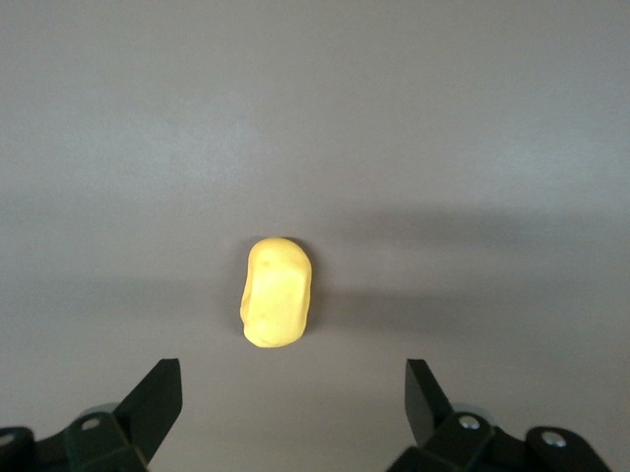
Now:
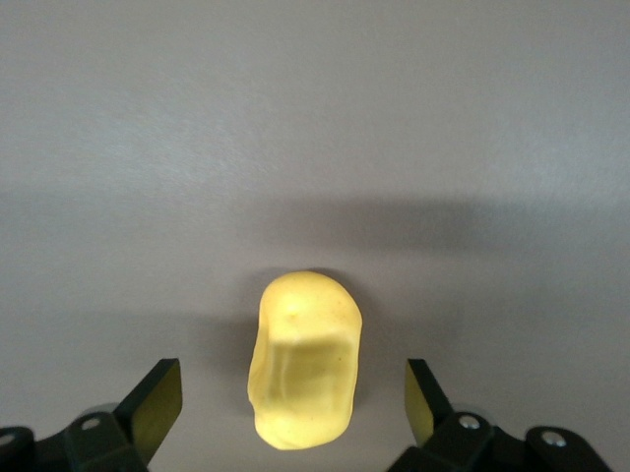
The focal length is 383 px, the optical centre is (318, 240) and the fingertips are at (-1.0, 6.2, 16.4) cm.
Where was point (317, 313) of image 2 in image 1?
[281, 260]
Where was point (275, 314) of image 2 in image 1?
[256, 261]
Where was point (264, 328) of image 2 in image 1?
[251, 271]
